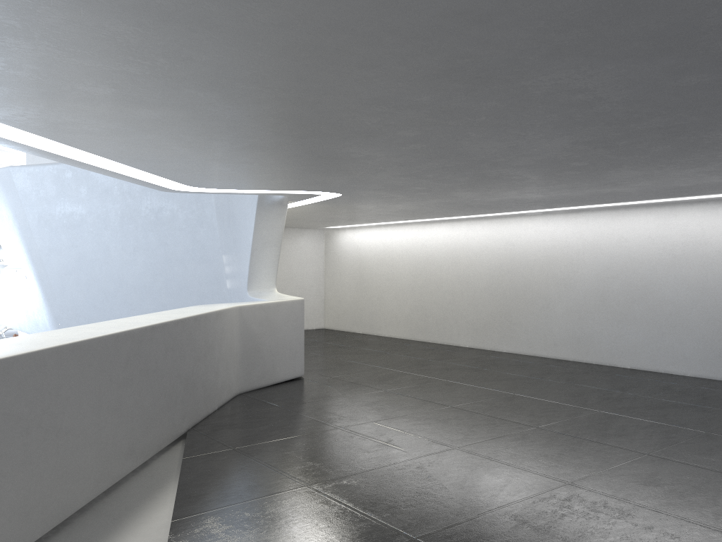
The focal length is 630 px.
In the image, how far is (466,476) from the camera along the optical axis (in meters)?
7.22

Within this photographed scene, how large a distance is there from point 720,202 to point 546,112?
362 inches

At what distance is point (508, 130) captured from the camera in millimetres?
6972

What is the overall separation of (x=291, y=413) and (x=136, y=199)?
435 inches

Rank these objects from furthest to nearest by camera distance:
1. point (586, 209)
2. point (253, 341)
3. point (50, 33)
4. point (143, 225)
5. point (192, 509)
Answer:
point (143, 225) > point (586, 209) > point (253, 341) > point (192, 509) > point (50, 33)

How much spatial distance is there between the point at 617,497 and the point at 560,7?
5112 mm

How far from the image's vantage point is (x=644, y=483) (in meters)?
6.97

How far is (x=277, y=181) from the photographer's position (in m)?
10.5

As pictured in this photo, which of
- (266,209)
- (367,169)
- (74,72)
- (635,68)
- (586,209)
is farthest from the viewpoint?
(586,209)

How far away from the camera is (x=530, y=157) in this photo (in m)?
8.59

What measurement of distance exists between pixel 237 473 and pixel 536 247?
1181 centimetres

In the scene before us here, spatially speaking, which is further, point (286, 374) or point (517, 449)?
point (286, 374)

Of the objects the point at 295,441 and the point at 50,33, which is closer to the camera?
the point at 50,33

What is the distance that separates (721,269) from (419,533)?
10777 mm

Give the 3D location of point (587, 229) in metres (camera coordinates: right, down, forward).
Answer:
(5.70, -1.04, 15.73)

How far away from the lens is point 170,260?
18147 mm

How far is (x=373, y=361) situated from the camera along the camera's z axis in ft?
52.1

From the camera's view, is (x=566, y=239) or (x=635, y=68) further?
(x=566, y=239)

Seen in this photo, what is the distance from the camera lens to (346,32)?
3.90 metres

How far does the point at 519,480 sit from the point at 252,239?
919cm

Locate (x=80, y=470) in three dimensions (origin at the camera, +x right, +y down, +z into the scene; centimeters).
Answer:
(-280, 199, 624)

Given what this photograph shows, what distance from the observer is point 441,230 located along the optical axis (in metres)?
19.6

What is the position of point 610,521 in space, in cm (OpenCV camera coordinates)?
(237, 238, 593)
